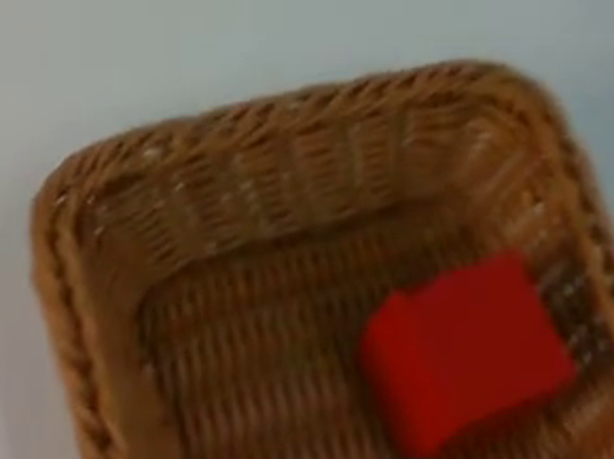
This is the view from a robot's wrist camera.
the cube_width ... 6.5 cm
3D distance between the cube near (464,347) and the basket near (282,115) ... 10.3 cm
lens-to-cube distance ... 41.7 cm
